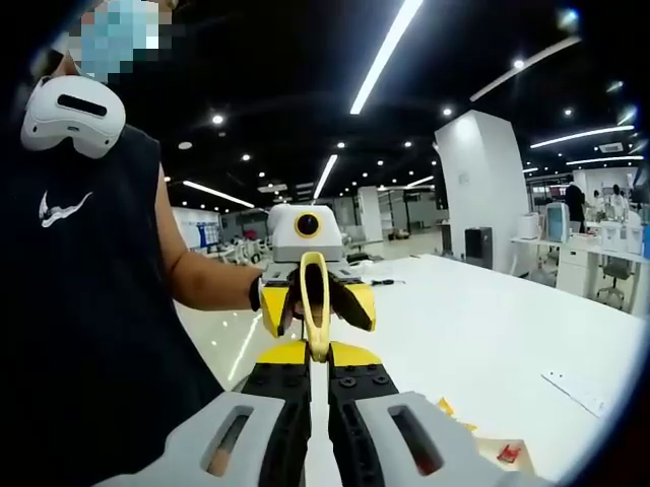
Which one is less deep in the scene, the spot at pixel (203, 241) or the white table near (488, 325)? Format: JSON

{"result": "white table near (488, 325)"}

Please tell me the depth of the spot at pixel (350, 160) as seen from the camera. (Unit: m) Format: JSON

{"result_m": 4.80}

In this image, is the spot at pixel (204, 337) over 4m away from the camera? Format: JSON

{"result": false}

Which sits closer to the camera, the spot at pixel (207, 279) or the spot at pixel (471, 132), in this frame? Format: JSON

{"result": "spot at pixel (207, 279)"}

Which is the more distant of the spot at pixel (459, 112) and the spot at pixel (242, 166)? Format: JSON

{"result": "spot at pixel (242, 166)"}

